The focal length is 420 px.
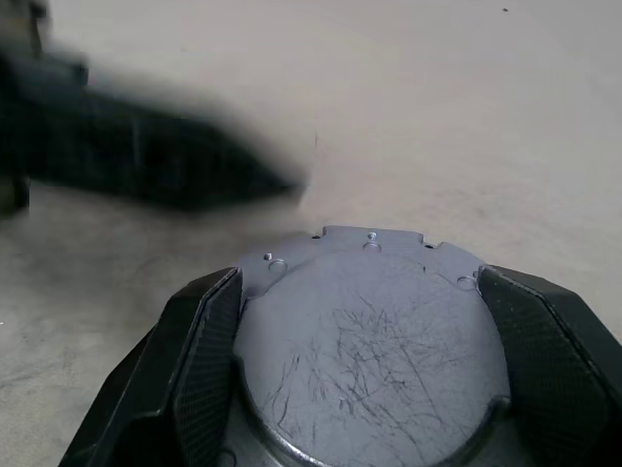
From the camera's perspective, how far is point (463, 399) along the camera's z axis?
0.257 ft

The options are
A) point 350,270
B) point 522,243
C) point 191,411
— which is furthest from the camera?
point 522,243

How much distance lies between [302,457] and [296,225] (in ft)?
0.31

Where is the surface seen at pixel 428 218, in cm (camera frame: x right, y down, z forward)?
(4.6, -0.6, 16.2)

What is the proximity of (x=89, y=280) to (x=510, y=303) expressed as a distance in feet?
0.42

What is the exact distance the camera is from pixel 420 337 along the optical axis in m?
0.09

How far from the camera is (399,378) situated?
82mm

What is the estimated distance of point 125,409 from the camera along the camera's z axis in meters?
0.06

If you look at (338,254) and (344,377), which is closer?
(344,377)

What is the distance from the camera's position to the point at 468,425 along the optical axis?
0.245 feet

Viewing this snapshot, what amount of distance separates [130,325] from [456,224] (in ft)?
0.40

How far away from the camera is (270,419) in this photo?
0.247ft

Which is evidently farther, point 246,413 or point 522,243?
point 522,243

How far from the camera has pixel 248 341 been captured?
3.48 inches

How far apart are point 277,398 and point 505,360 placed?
47mm

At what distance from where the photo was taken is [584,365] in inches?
2.36

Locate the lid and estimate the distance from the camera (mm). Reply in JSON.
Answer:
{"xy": [373, 362], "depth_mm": 84}

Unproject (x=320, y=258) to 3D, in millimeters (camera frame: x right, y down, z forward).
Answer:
(3, 6, 107)
